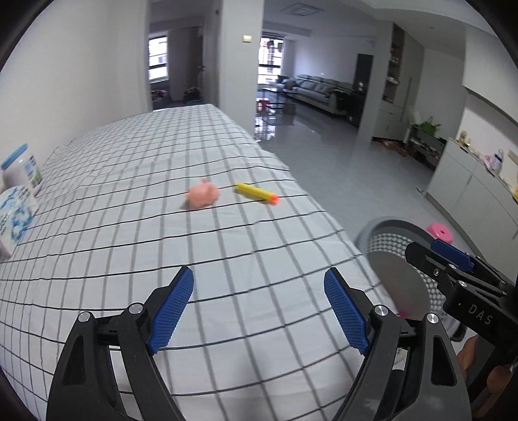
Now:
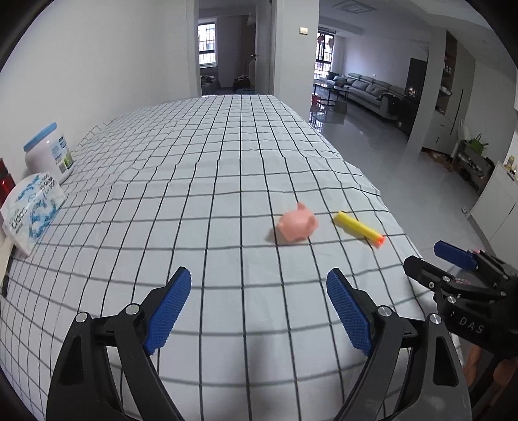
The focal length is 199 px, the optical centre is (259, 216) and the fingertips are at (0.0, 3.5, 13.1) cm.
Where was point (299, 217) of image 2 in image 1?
[201, 188]
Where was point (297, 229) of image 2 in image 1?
[200, 197]
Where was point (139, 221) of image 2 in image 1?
[95, 211]
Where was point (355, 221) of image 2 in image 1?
[254, 188]
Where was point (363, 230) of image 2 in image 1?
[259, 193]
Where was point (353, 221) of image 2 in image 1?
[250, 188]
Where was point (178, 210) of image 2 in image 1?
[122, 199]
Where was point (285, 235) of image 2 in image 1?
[194, 203]
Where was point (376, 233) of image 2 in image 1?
[270, 194]
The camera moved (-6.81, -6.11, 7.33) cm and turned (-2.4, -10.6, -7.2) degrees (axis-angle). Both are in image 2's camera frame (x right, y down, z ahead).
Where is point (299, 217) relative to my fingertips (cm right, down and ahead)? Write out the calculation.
Match in image 1: (201, 188)
Lens distortion: small
With the camera's turn undone = (201, 188) rotated by (2.4, 10.6, 7.2) degrees = (243, 176)
Parallax in x = 243 − 299 = -56 px
Pixels from centre = 243 − 259 = -16 px
Depth = (focal length × move right − pixels from centre × move ahead) ÷ parallax = (199 × (-6.81) − (-16) × 7.33) ÷ (-56) = (-1355.19 − (-117.28)) ÷ (-56) = -1237.91 ÷ (-56) = 22.1 cm
Right of the camera = (x − centre x) × depth ÷ focal length = (299 − 259) × 22.1 ÷ 199 = 4.4 cm
Down from the camera = (y − centre y) × depth ÷ focal length = (217 − 216) × 22.1 ÷ 199 = 0.1 cm
Offset = (right, down, depth) − fingertips = (4.4, 0.1, 22.1) − (0.0, 3.5, 13.1) = (4.4, -3.4, 9.0) cm
Is that point where the fingertips would close? no
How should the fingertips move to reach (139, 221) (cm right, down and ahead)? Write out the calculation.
Match in image 1: (95, 211)
Lens distortion: too large to triangulate
Estimated depth ≈ 23.4 cm
Right of the camera ≈ -16.3 cm
Down from the camera ≈ 0.7 cm
Offset = (right, down, depth) − fingertips = (-16.3, 0.7, 23.4) − (0.0, 3.5, 13.1) = (-16.3, -2.8, 10.3) cm
Is that point where the fingertips would close? no
